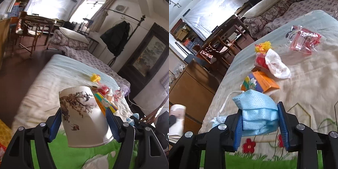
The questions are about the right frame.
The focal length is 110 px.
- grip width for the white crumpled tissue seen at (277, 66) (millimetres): 33
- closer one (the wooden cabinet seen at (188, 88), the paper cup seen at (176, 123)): paper cup
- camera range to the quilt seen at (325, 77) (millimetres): 161
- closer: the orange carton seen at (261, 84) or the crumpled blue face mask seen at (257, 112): crumpled blue face mask
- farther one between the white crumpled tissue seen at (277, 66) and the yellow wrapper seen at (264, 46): yellow wrapper
